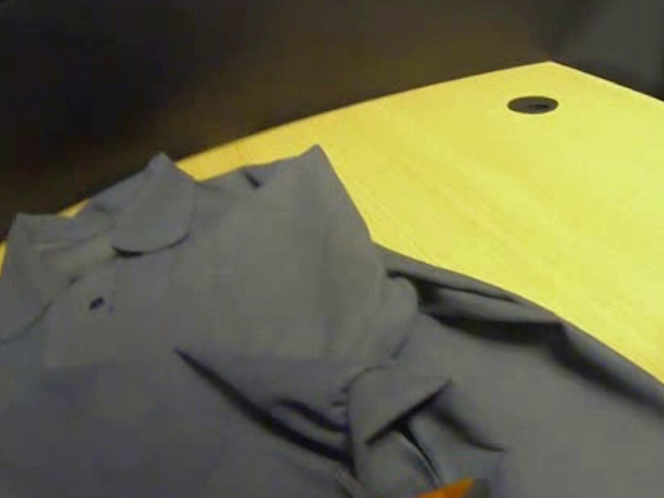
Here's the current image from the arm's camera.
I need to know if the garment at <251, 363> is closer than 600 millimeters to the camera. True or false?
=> True
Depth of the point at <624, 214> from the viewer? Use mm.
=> ~295 millimeters
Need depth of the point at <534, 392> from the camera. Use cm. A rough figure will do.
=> ~20 centimeters
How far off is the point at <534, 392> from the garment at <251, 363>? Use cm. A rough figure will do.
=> ~13 centimeters
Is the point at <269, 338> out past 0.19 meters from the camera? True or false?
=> True
